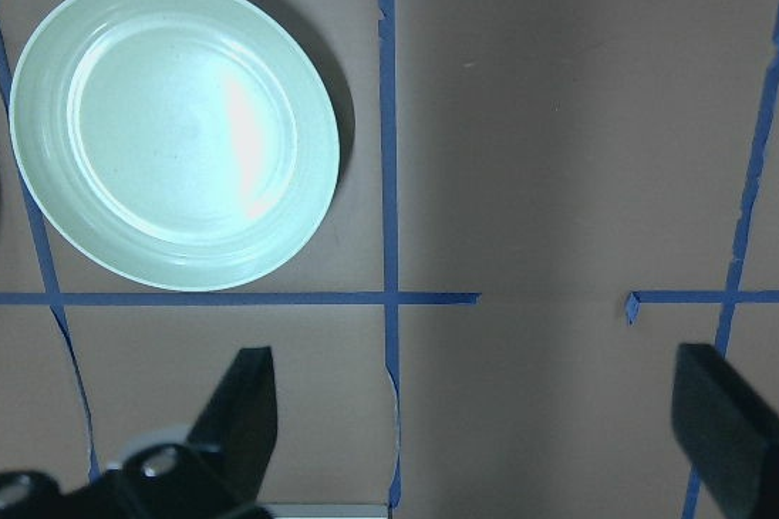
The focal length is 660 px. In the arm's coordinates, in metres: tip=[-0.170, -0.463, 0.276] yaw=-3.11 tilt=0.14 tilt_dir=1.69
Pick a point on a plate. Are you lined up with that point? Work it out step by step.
Plate: pixel (175, 131)
Spot straight below the gripper: (445, 113)
Offset right in the picture ~ -0.170 m
Offset up in the picture ~ -0.007 m
Picture right, in the arm's axes = (cos(yaw), sin(yaw)) = (cos(-3.11), sin(-3.11)) = (-1.000, -0.032)
Picture up, in the arm's axes = (-sin(yaw), cos(yaw)) = (0.032, -1.000)
Move = offset right * picture right + offset up * picture up = -0.170 * (-1.000, -0.032) + (-0.007) * (0.032, -1.000) = (0.170, 0.012) m
Target = tip + move = (-0.170, -0.463) + (0.170, 0.012) = (0.000, -0.451) m
Distance to move = sqrt(0.170**2 + 0.012**2) = 0.170 m
Lined up (within 0.02 m)? 0.170 >= 0.02, so no
